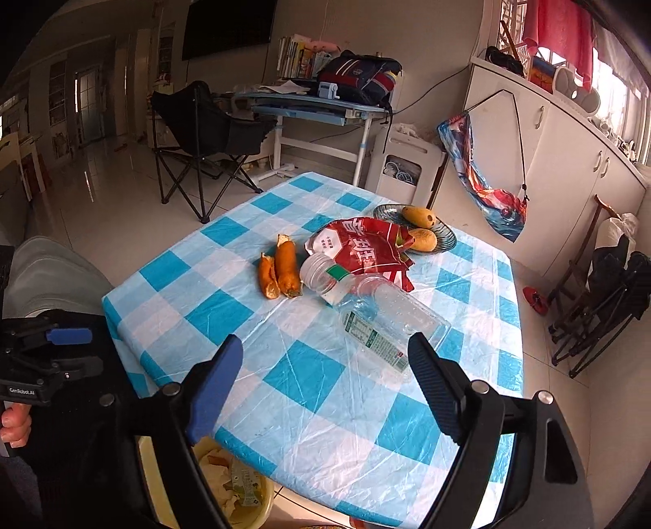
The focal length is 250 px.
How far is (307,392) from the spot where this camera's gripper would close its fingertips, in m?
0.097

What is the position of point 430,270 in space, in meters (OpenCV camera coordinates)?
(0.156, -0.004, 0.350)

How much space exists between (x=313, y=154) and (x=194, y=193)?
2.683 ft

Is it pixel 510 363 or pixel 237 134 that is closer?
pixel 510 363

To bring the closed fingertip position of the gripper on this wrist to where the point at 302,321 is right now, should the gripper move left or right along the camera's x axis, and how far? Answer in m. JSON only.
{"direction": "left", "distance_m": 0.025}

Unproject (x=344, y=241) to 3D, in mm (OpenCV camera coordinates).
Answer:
(23, -39, 301)

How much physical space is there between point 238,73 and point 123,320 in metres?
2.150

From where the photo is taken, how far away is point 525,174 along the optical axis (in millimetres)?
825

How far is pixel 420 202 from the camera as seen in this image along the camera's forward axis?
1.223 m

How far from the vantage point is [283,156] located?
1693 mm

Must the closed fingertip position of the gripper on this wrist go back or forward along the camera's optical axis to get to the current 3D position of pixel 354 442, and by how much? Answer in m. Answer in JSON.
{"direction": "forward", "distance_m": 0.037}

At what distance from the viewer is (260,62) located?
1.337 meters

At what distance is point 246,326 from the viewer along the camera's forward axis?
0.239 metres

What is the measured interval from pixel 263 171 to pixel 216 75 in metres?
1.189

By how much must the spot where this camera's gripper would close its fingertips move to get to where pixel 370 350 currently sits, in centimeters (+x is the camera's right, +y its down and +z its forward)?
(4.4, 4.1, 11.1)

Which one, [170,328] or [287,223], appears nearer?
[170,328]

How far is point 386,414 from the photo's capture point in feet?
0.619

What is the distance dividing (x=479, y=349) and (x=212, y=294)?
320 millimetres

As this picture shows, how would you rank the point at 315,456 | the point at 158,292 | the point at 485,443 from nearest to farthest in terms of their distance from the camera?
1. the point at 485,443
2. the point at 315,456
3. the point at 158,292

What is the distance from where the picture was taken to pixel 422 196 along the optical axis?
3.935 ft

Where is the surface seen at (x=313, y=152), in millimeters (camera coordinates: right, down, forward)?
(-76, -808, 1540)

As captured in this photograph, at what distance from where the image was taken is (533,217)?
91.1 cm

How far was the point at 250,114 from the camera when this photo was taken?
1364 mm

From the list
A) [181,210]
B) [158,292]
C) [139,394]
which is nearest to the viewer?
[158,292]

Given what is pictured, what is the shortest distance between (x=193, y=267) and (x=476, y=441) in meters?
0.320

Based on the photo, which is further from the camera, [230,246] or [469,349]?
[230,246]

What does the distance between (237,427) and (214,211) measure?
3.983ft
